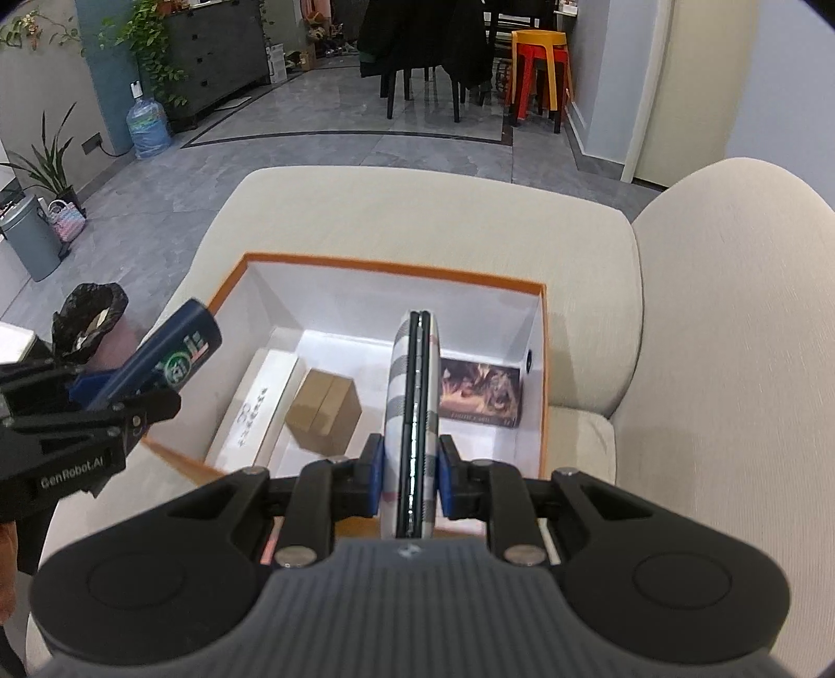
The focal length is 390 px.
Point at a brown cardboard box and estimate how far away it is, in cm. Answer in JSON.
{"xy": [323, 412], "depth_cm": 31.4}
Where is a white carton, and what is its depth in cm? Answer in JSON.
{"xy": [255, 412], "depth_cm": 34.1}
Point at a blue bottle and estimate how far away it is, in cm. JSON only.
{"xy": [177, 357], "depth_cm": 20.3}
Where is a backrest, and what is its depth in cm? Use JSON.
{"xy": [730, 313], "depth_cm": 25.6}
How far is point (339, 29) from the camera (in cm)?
346.1
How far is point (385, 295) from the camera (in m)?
0.366
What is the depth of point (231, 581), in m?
0.048
